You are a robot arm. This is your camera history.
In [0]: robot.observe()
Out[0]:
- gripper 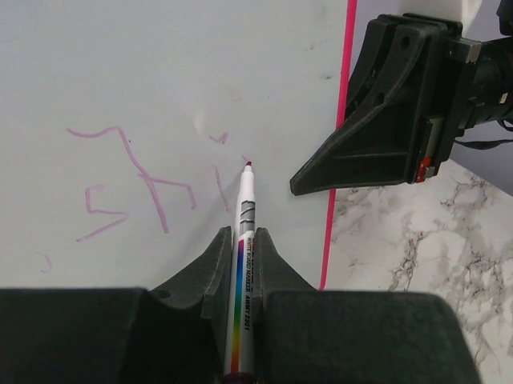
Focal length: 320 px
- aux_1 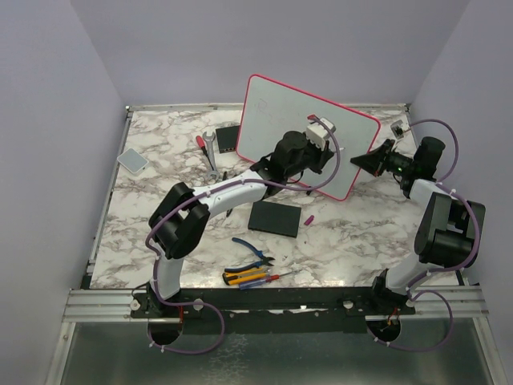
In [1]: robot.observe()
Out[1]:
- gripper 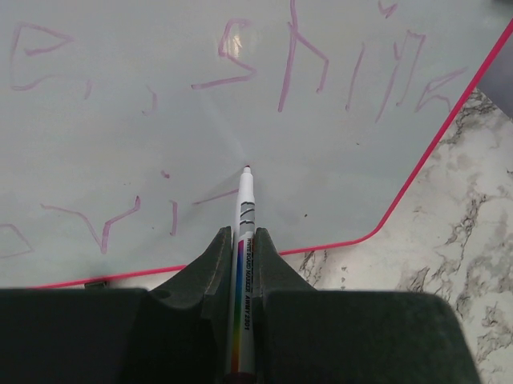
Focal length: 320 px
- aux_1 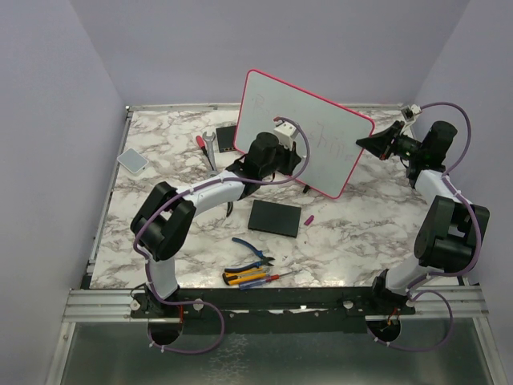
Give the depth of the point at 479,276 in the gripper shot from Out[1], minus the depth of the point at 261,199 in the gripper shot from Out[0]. 0.136 m
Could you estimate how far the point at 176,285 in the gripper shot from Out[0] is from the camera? 0.082 m
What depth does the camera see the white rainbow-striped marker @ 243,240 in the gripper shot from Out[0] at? 0.132 m
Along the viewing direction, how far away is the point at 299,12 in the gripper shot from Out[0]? 0.159 m
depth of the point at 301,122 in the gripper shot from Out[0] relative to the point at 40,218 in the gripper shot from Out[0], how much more 0.037 m
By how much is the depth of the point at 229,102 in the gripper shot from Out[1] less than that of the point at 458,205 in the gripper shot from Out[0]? 0.277 m
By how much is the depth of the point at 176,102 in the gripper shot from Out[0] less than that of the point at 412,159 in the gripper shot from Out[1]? 0.074 m
